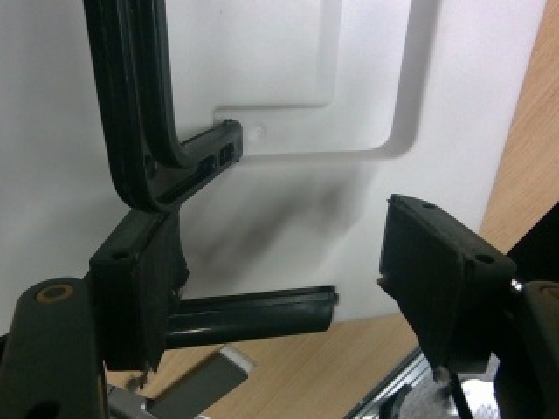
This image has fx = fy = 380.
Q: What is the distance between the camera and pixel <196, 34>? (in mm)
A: Estimated at 95 mm.
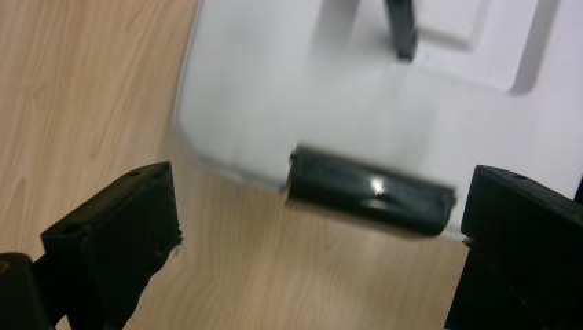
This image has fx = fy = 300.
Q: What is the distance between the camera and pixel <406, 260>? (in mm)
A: Estimated at 271 mm.
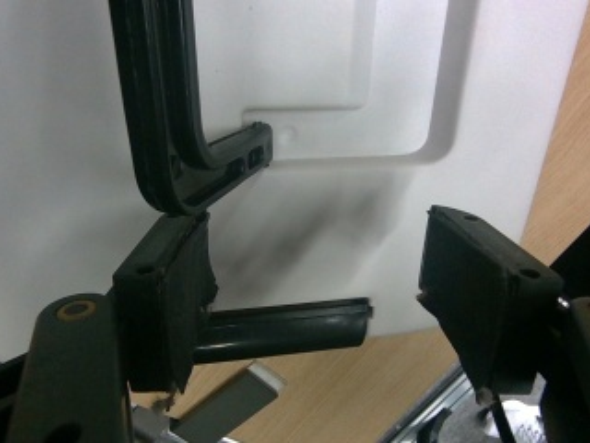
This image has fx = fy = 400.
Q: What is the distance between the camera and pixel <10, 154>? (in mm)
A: Estimated at 96 mm.
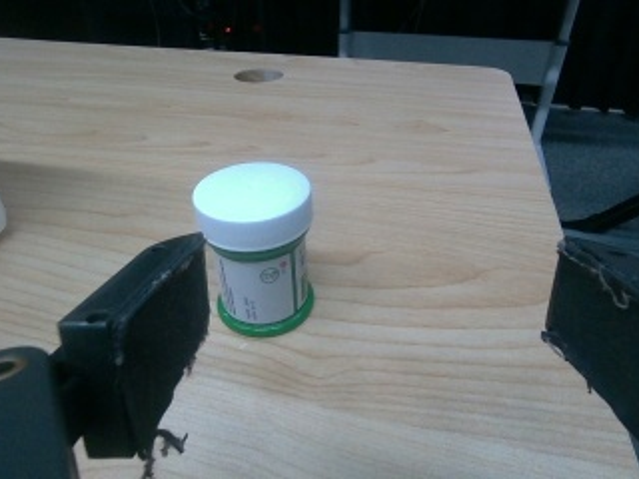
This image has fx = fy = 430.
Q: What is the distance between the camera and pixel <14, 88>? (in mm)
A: Estimated at 409 mm.
